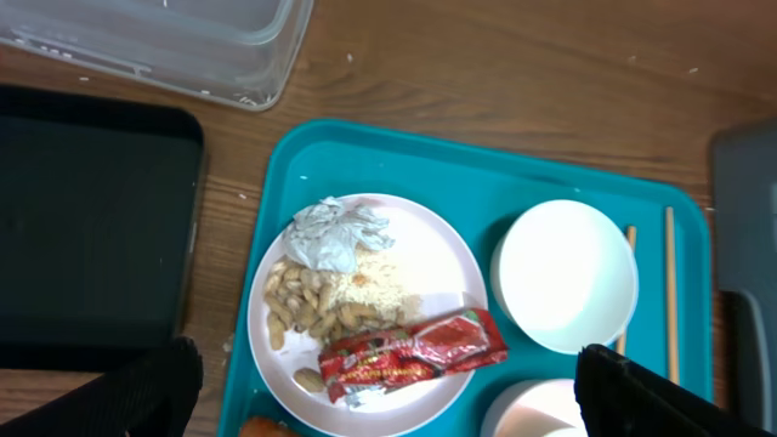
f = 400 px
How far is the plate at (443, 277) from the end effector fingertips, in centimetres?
About 24.4 centimeters
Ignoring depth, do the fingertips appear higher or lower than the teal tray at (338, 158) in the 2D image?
Lower
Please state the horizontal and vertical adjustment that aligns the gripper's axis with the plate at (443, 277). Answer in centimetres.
Right by 4.6 centimeters / down by 11.9 centimeters
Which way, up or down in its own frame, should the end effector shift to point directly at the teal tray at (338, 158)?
Down
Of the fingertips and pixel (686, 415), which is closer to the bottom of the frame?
Pixel (686, 415)
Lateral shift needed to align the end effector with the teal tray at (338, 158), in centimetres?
Left by 4.4 centimeters
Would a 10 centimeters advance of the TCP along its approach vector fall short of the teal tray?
Yes
